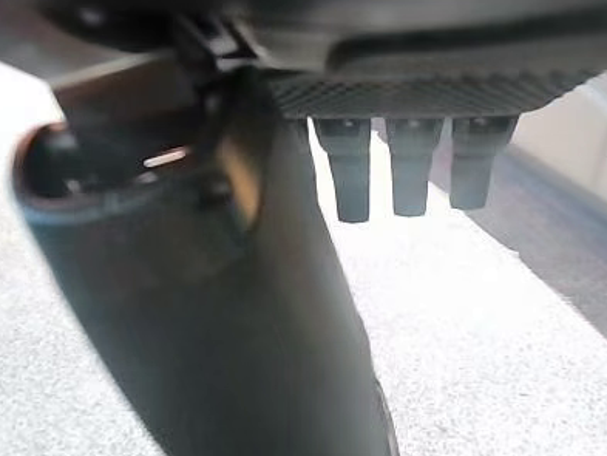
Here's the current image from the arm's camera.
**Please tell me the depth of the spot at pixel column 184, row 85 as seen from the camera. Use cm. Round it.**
6 cm

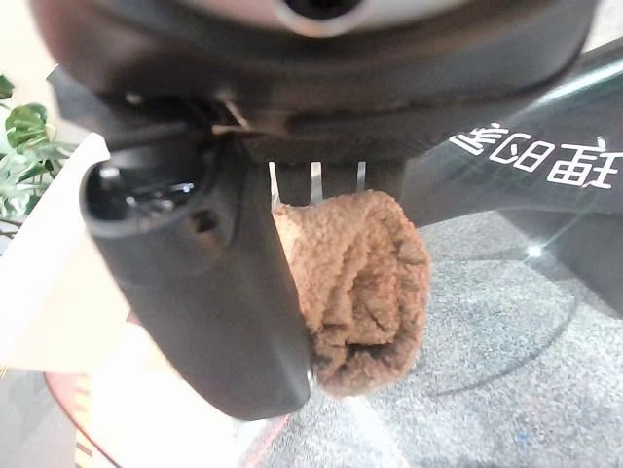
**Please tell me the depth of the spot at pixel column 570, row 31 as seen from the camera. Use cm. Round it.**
4 cm

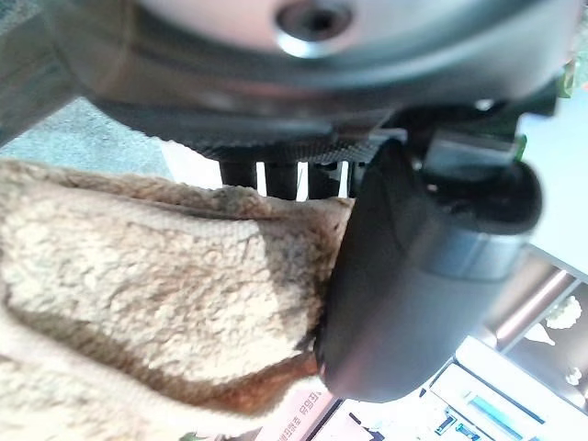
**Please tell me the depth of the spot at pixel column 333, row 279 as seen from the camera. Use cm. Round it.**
7 cm

